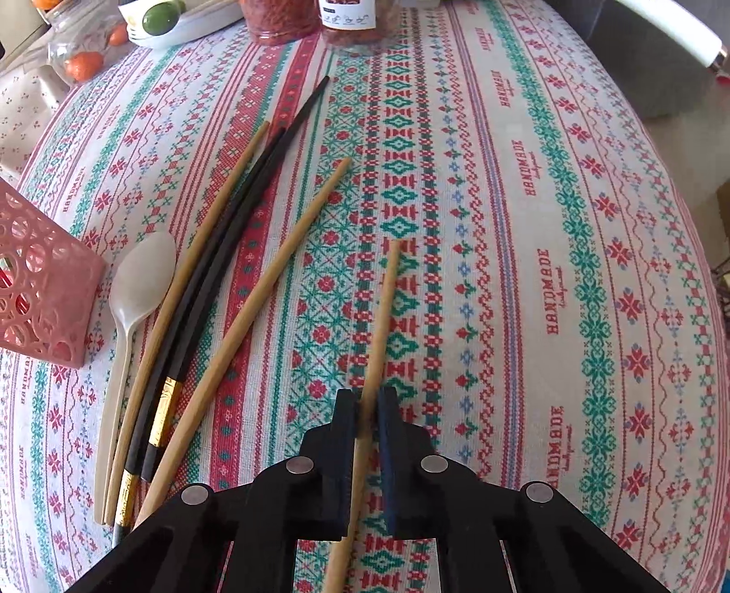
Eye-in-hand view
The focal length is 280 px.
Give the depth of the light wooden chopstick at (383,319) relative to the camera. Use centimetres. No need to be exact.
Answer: 13 centimetres
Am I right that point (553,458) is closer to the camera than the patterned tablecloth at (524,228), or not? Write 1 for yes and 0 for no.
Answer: 1
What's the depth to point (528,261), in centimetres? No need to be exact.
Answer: 14 centimetres
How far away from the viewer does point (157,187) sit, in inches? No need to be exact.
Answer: 6 inches
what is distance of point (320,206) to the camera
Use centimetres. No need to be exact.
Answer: 15 centimetres
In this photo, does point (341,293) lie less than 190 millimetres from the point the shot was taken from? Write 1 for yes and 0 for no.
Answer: 1
